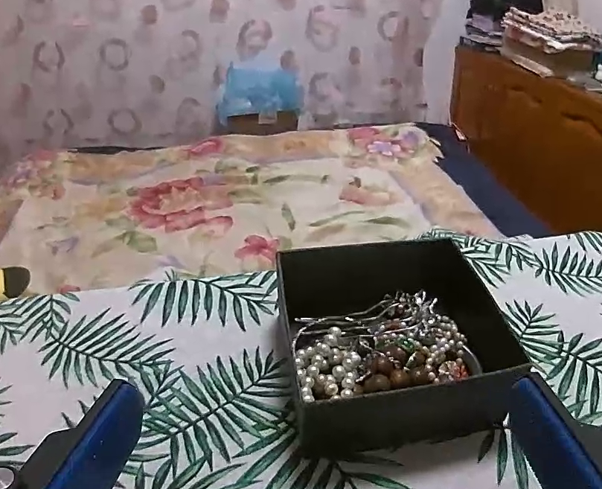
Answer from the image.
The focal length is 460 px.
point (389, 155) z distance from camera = 1351 millimeters
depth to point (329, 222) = 1019 millimeters
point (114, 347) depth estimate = 309 millimeters
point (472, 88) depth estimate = 2003 millimeters
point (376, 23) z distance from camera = 1927 millimeters
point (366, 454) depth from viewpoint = 241 millimeters
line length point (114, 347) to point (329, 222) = 748 millimeters
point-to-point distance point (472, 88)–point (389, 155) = 981 millimeters
